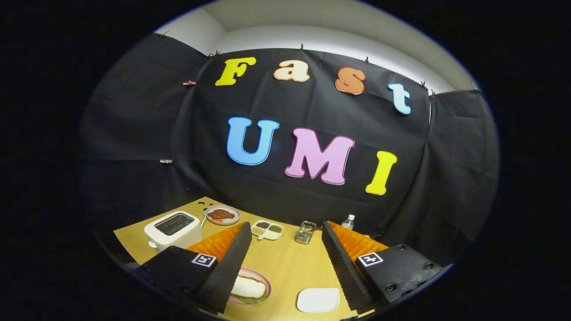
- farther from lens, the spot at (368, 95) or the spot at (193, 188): the spot at (193, 188)
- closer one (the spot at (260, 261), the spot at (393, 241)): the spot at (260, 261)
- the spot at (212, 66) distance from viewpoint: 84.2 cm
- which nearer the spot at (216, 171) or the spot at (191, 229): the spot at (191, 229)
